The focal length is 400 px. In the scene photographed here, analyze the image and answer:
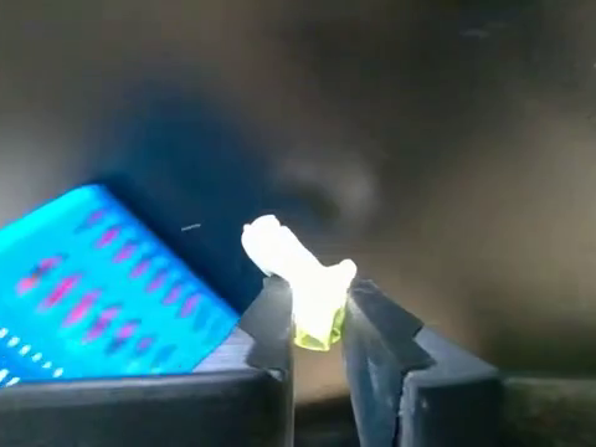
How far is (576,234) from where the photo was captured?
0.098 metres

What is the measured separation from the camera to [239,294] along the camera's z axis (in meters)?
0.156

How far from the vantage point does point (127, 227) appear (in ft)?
0.450

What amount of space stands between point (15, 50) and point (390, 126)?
0.107 m

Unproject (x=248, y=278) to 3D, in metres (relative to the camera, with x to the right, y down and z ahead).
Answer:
(-0.018, 0.020, 0.148)

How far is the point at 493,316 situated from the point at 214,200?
0.093m

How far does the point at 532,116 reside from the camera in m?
0.084

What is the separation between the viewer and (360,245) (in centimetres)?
12.1

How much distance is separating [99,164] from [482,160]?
0.378 ft

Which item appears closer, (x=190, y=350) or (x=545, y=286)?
(x=545, y=286)

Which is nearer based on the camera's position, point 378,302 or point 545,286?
point 378,302

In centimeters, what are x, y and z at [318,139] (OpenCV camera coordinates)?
(0.5, -2.1, 10.2)

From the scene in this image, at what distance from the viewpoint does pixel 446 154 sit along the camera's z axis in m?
0.095

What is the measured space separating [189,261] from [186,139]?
54 mm

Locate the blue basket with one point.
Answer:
(87, 292)

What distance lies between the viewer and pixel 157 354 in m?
0.134

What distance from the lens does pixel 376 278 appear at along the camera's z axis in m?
0.128

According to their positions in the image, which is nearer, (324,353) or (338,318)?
(338,318)
